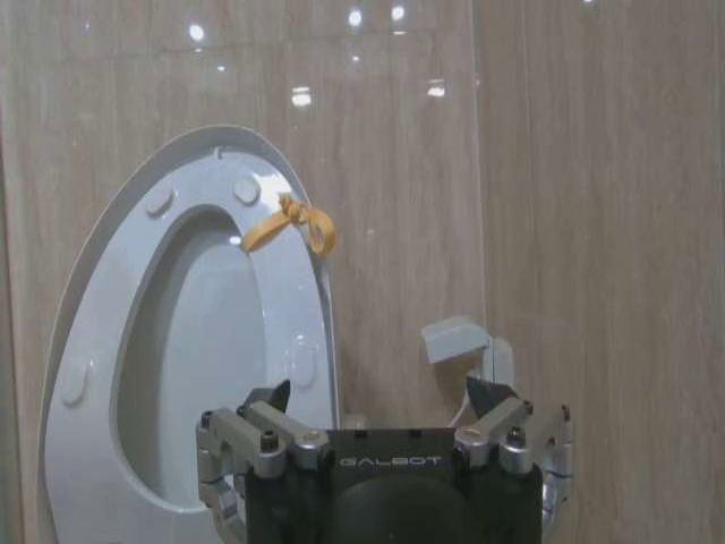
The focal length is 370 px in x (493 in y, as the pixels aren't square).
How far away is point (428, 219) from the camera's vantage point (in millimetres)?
787

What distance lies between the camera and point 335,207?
79.6 cm

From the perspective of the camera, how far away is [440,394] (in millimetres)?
760

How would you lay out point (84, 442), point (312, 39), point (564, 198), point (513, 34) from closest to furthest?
point (84, 442), point (564, 198), point (513, 34), point (312, 39)

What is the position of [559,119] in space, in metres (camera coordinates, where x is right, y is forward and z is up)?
(0.317, 0.596, 0.197)

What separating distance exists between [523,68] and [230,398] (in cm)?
65.5

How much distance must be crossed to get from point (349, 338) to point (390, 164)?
294mm

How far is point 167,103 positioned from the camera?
823mm

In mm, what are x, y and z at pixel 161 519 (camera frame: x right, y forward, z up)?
(-235, 421, -207)

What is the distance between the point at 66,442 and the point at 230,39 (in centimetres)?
68.0

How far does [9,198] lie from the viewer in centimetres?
82.3

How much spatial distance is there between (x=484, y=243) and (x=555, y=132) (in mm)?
221

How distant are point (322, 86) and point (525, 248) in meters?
0.50

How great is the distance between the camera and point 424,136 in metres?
0.80

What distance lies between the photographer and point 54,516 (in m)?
0.44

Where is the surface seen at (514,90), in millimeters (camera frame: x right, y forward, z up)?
(292, 713, 279)

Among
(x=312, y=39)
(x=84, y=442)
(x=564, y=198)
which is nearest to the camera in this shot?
(x=84, y=442)

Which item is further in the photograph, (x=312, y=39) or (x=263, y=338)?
(x=312, y=39)

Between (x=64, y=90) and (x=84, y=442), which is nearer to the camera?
(x=84, y=442)

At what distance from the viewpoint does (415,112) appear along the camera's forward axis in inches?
31.65

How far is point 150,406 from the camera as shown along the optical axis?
19.60 inches

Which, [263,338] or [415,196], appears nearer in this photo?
[263,338]

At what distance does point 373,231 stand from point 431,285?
0.490 ft
